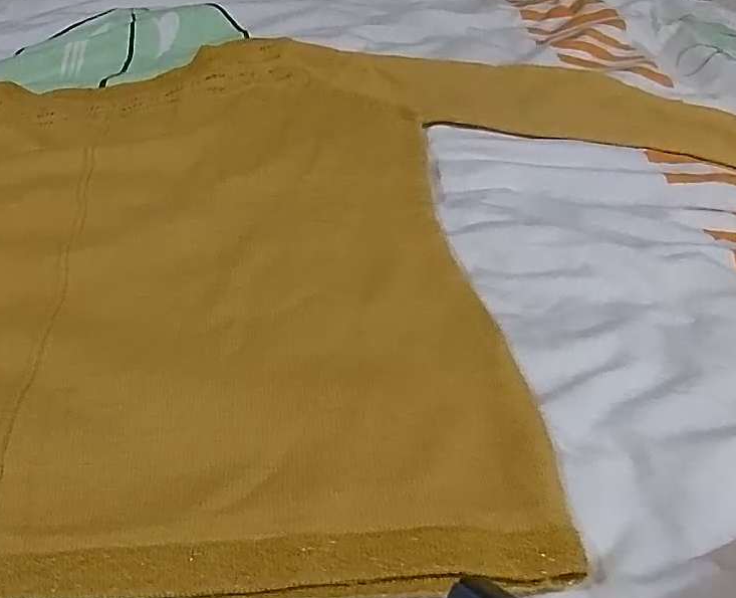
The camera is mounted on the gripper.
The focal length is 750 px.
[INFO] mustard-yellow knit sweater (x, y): [96, 335]
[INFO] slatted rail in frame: N.
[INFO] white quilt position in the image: [700, 354]
